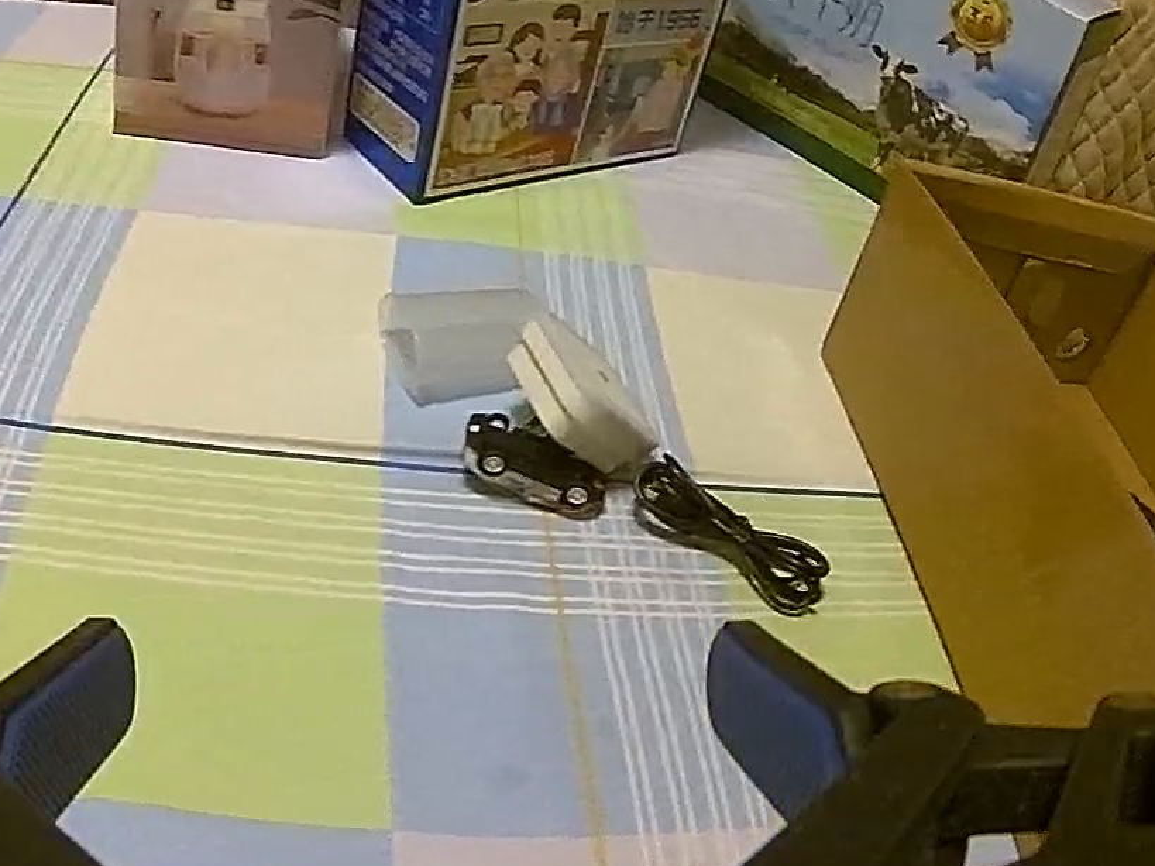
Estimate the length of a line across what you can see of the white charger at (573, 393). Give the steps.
True size ~ 8.1 cm
Opposite edges: (523, 326), (635, 475)
Size in pixels = sqrt((635 - 523)**2 + (475 - 326)**2) = 186 px
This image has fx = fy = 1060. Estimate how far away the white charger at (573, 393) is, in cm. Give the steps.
Distance from the camera = focal length * true size / size in pixels = 1060 * 8.1 / 186 = 46.2 cm
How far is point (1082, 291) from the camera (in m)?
0.526
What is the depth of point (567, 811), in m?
0.334
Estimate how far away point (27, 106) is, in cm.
62.7
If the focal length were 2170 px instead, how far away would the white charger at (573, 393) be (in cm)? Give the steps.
Distance from the camera = focal length * true size / size in pixels = 2170 * 8.1 / 186 = 94.5 cm
